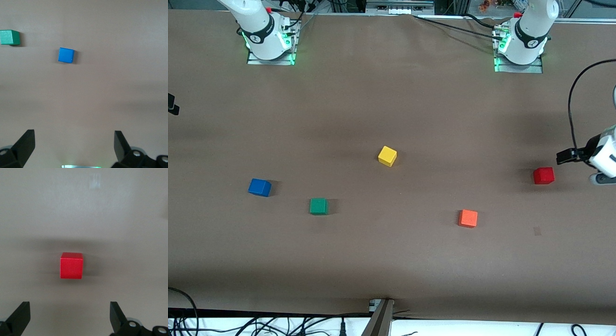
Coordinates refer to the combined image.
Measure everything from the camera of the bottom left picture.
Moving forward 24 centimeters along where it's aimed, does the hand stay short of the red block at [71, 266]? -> no
